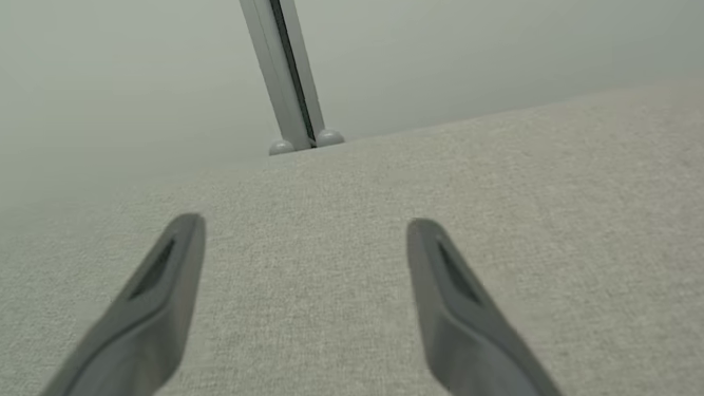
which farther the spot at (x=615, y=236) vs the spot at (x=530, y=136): the spot at (x=530, y=136)
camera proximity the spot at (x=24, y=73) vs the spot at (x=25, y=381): the spot at (x=25, y=381)
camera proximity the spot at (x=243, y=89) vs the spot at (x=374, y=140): the spot at (x=374, y=140)
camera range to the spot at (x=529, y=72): 682 millimetres
